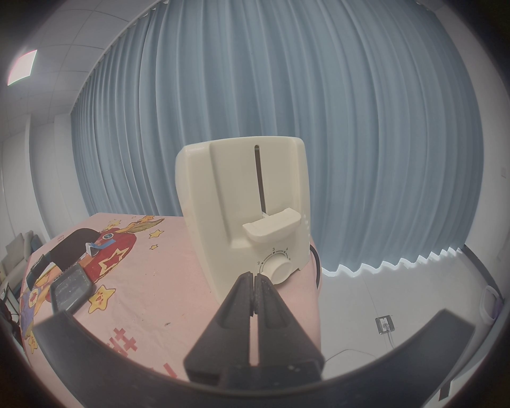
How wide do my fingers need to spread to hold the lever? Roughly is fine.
about 2 cm
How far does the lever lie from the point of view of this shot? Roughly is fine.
about 11 cm
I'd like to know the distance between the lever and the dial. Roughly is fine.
about 5 cm
